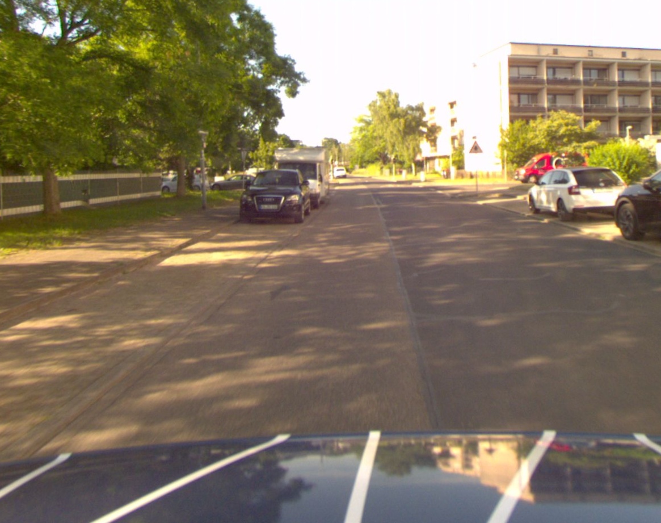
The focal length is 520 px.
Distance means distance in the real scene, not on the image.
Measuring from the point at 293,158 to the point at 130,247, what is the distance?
11468 mm

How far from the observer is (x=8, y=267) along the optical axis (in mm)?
9243

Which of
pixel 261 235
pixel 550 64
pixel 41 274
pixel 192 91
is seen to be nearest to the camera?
pixel 41 274

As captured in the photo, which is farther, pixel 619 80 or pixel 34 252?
pixel 619 80

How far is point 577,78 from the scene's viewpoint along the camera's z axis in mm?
48448

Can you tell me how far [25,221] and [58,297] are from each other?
9.51 m

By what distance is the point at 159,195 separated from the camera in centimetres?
2830

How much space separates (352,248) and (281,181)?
7847 mm

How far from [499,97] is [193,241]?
4438cm

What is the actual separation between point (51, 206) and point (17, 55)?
596 centimetres

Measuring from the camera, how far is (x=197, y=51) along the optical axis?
16.2 metres

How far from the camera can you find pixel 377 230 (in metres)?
13.7

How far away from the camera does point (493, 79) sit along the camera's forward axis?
49.1 meters

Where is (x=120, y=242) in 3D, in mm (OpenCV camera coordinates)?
(-4617, -505, 12139)

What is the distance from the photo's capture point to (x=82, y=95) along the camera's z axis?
37.7ft

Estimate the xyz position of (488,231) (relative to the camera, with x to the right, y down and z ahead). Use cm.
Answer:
(405, -77, 1277)

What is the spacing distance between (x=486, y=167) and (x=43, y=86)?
48904mm

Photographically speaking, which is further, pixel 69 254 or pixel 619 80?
pixel 619 80

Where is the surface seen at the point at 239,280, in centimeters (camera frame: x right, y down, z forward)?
(-138, 26, 849)

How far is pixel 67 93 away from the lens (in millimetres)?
10864

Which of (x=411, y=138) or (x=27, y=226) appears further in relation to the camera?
(x=411, y=138)

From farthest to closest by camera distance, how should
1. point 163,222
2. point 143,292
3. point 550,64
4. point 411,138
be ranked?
point 411,138, point 550,64, point 163,222, point 143,292

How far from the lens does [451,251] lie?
997 centimetres
